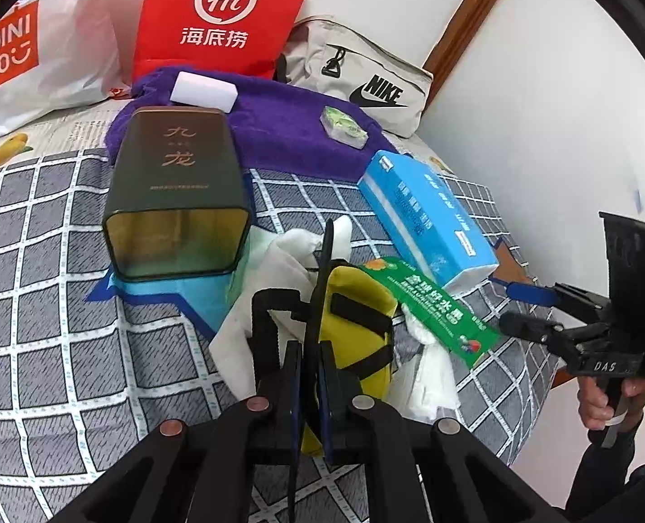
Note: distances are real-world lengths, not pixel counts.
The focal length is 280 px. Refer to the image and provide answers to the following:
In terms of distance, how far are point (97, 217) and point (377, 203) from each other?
0.843ft

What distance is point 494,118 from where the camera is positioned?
549 millimetres

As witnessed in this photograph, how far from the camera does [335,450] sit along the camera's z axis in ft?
0.204

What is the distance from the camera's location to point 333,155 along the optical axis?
0.883 ft

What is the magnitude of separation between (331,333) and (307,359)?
2.4 centimetres

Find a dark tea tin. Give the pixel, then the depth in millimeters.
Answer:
(176, 195), 118 millimeters

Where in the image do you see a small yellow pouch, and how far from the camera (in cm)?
(357, 308), 14.1 cm

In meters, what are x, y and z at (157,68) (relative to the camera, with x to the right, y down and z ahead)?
(-0.223, -0.277, 0.267)

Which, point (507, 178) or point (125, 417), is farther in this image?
point (507, 178)

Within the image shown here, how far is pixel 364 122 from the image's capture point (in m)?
0.397

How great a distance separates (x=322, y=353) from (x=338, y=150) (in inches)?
8.75

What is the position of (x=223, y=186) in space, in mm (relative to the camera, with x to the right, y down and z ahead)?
(-51, -40, 135)

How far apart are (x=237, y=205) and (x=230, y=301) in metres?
0.062

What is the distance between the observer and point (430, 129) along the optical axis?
0.713 m

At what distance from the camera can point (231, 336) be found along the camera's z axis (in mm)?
140

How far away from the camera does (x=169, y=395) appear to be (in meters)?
0.112

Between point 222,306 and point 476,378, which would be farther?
point 476,378

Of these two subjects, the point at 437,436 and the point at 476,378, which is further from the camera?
the point at 476,378

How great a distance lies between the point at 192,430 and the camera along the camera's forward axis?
6.3 centimetres
